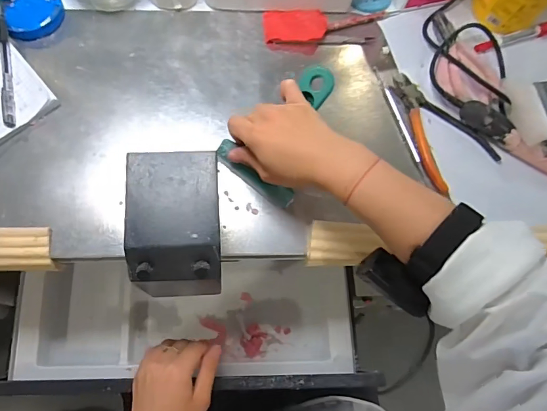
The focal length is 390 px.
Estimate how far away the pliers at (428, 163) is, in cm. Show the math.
Opposite edges: (396, 73), (500, 161)
Actual span parallel to the image plane ≈ 16.3 cm
Span in pixels = √((500 − 396)² + (161 − 73)²) = 136 px
Distance from the camera = focal length × actual span ÷ span in pixels = 390 × 16.3 ÷ 136 = 46.7 cm
